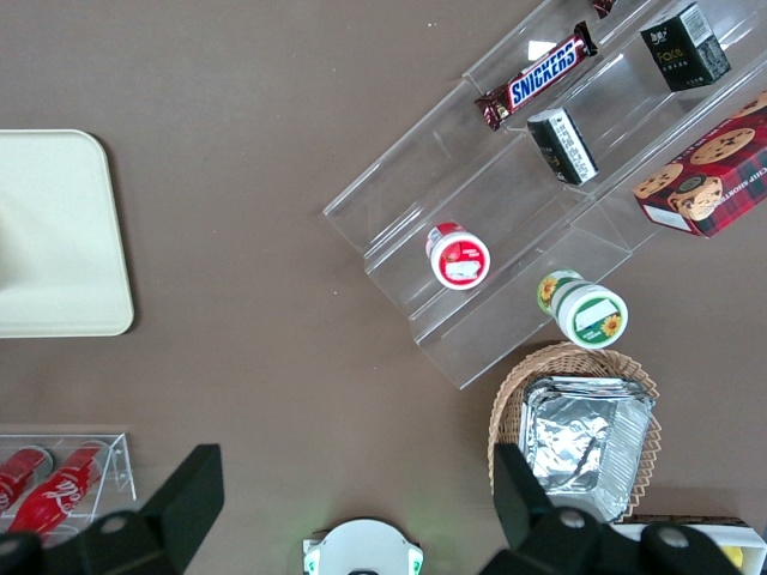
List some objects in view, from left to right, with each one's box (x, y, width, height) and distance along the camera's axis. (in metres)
- clear plastic tiered tray: [325, 0, 442, 387]; 0.580 m
- white cup with red label: [425, 223, 65, 67]; 0.396 m
- candy bar: [475, 22, 122, 109]; 0.485 m
- wicker basket: [488, 343, 174, 177]; 0.648 m
- silver foil package: [519, 377, 135, 144]; 0.660 m
- small black box: [527, 108, 71, 76]; 0.428 m
- white cup with sunflower: [537, 271, 91, 78]; 0.376 m

